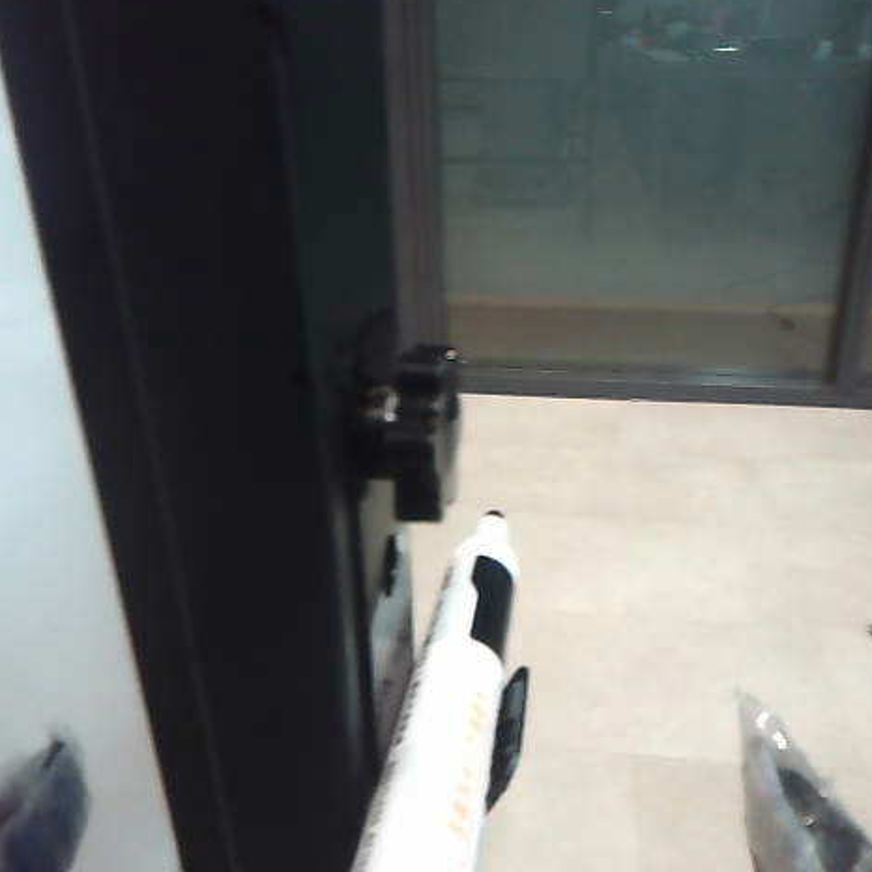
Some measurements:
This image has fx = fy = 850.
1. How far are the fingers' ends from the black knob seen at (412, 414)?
The black knob seen at (412, 414) is 1.5 inches away.
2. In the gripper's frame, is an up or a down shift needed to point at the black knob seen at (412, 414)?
In the gripper's own frame, the vertical direction toward the black knob seen at (412, 414) is up.
